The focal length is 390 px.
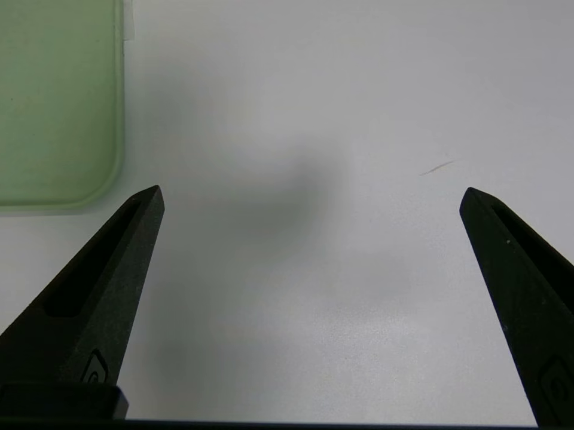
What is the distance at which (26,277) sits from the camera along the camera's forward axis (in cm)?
23.8

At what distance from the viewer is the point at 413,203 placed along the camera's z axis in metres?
0.249

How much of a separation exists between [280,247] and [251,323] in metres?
0.051

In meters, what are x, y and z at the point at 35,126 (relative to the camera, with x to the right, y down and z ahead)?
(-0.160, -0.057, 0.242)

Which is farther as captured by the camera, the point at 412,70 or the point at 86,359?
the point at 412,70

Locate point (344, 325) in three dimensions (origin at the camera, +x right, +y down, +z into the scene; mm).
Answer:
(36, 70, 244)

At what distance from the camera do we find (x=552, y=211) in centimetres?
25.2

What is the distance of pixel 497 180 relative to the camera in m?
0.252

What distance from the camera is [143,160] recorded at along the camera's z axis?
0.245 metres

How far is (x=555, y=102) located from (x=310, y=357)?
229mm

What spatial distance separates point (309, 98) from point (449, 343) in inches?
7.06

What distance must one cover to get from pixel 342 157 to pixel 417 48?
0.288ft

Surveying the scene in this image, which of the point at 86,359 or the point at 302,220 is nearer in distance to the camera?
the point at 86,359

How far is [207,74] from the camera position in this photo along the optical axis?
0.249 meters

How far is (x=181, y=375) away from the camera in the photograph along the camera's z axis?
0.784 ft

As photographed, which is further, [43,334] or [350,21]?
[350,21]

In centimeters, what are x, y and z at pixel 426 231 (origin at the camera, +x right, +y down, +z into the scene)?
(8.9, 1.0, 24.8)

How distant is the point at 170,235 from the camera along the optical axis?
9.57 inches

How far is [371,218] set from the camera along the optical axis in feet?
0.813

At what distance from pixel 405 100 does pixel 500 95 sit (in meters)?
0.063

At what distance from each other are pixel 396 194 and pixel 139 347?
0.618 feet
